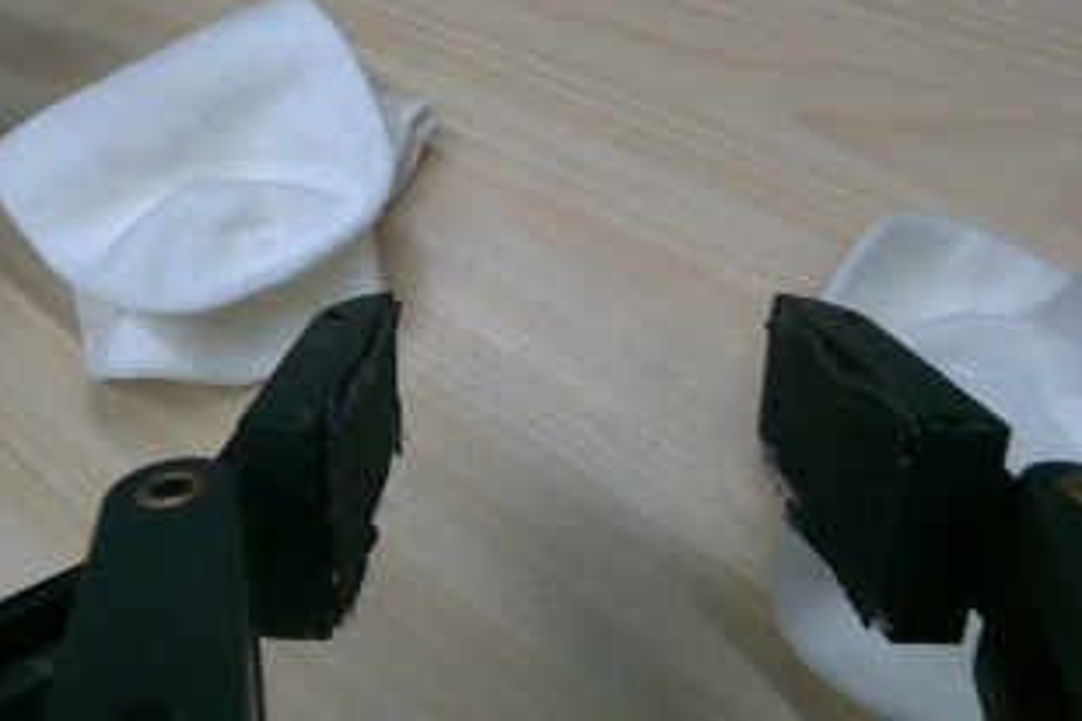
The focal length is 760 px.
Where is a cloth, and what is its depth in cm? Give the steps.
Pixel: (197, 183)
Edges: (70, 288), (415, 102)
Size in the image = sqrt((415 - 70)^2 + (288 - 102)^2) = 392 px
Real size ≈ 8.5 cm
Depth = focal length * real size / size in the image = 760 * 8.5 / 392 = 16.5 cm
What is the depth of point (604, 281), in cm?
15.9
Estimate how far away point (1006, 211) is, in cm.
16.1
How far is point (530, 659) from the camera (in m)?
0.12
